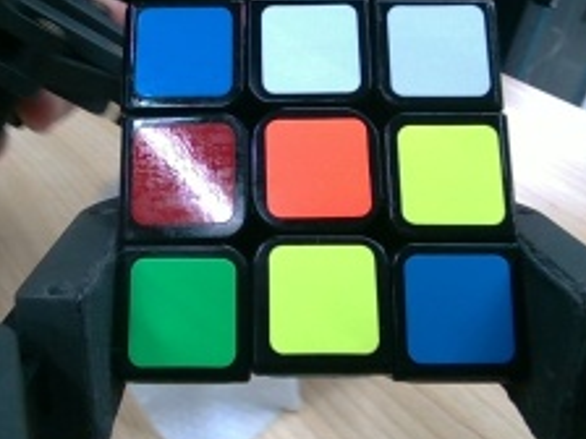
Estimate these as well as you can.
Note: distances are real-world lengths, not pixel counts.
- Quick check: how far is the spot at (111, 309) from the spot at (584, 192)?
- 35.8 centimeters
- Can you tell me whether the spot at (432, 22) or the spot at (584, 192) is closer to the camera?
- the spot at (432, 22)
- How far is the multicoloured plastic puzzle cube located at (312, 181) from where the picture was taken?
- 8.7 centimeters
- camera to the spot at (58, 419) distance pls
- 7.1 centimeters
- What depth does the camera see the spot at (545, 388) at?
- 8.0 centimeters
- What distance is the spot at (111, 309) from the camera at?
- 8.1 centimeters
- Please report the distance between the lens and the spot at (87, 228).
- 8.8 centimeters
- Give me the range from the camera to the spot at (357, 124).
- 8.9 centimeters
